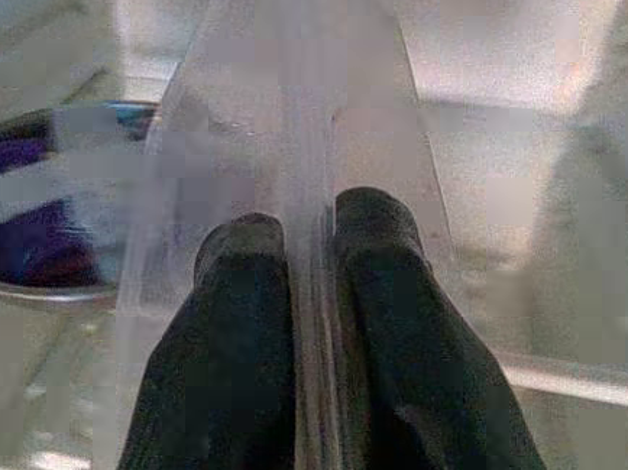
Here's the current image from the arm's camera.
- camera to the spot at x=625, y=248 distance pls
1) 0.34 m
2) 0.65 m
- 1
- Estimate the distance that separates the spot at x=533, y=181 and the spot at x=77, y=376.
1) 0.55 m
2) 0.35 m
- 2
- The spot at x=537, y=33: less than 0.2 m from camera?
1) No
2) Yes
- 1
- Which has more distance from the camera: the spot at x=113, y=74 or the spot at x=288, y=221?
1) the spot at x=113, y=74
2) the spot at x=288, y=221
- 1
- Estimate depth: the spot at x=77, y=376.
1) 0.78 m
2) 0.55 m
3) 0.39 m
4) 1.10 m
- 3
